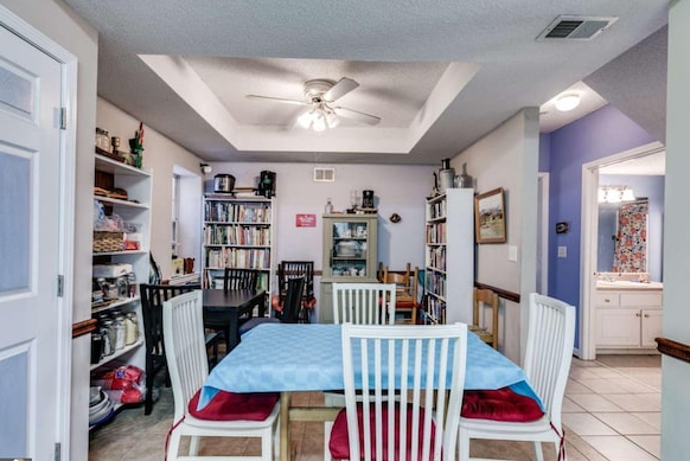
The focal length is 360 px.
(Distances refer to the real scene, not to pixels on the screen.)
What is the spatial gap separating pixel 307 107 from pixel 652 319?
437cm

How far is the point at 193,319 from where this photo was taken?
1.84 metres

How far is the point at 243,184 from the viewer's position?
5.02m

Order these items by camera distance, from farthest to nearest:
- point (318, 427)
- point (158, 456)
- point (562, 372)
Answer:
point (318, 427) → point (158, 456) → point (562, 372)

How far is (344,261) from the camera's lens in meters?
4.90

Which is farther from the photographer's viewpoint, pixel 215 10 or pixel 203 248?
pixel 203 248

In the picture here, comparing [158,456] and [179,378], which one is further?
[158,456]

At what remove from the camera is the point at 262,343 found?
1826 mm

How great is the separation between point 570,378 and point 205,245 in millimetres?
4308

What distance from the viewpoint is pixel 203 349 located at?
1.92m

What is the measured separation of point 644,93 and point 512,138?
866 millimetres

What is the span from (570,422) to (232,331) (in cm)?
250

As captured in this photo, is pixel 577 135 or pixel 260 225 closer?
pixel 577 135

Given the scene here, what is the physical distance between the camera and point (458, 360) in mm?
1268

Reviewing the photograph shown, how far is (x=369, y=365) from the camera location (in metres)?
1.51

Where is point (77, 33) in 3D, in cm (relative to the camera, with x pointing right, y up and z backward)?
(-131, 96, -171)

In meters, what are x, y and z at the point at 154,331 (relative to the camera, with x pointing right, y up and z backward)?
(-1.36, -0.72, -2.50)

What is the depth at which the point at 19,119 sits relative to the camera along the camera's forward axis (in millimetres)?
1371

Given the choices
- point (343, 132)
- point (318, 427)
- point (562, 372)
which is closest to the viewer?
point (562, 372)

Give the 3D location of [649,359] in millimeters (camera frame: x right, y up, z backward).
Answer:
(3260, -1388, -3925)

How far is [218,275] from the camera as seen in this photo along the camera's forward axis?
4801mm

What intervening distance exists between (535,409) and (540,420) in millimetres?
45

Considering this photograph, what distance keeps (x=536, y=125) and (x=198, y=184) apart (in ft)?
13.1
